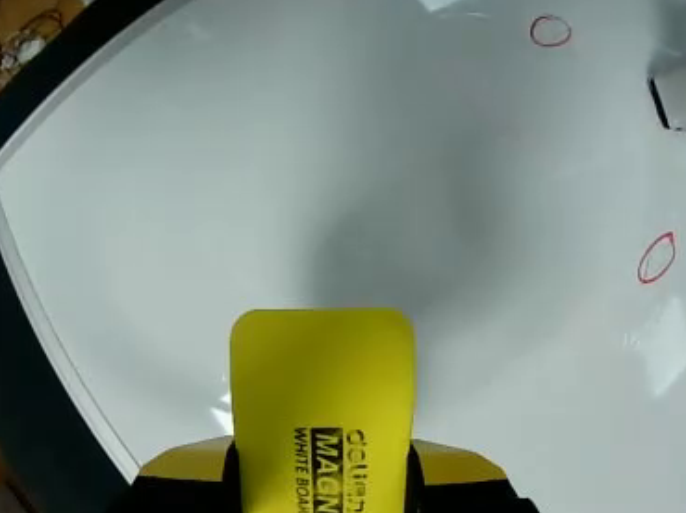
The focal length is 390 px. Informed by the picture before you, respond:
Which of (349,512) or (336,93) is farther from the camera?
(336,93)

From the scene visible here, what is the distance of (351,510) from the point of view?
0.085 m

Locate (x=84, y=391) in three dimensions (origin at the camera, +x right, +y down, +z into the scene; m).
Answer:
(-0.160, 0.083, 0.194)

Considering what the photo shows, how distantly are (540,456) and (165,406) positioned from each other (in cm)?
22.2

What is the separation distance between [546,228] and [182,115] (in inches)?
8.25

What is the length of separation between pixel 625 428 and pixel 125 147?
360 mm

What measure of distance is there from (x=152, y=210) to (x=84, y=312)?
0.077 metres

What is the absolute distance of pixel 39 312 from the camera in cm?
19.5

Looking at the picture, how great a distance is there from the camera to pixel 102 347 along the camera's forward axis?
194 mm

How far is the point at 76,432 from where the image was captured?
19.3 cm

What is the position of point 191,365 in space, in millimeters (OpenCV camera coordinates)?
(-81, 58, 193)

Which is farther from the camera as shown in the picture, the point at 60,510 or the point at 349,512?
the point at 60,510

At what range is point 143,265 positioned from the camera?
0.195 m

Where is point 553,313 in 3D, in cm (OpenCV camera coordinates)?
(11.7, 3.0, 19.2)

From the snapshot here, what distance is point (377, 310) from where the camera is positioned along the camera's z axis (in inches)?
3.81

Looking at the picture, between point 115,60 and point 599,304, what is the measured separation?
1.092 ft

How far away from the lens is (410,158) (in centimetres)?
19.4

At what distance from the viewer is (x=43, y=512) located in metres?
0.192

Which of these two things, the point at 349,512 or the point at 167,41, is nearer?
the point at 349,512

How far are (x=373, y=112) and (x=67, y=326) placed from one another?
0.720ft

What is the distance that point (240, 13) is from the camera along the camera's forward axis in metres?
0.197
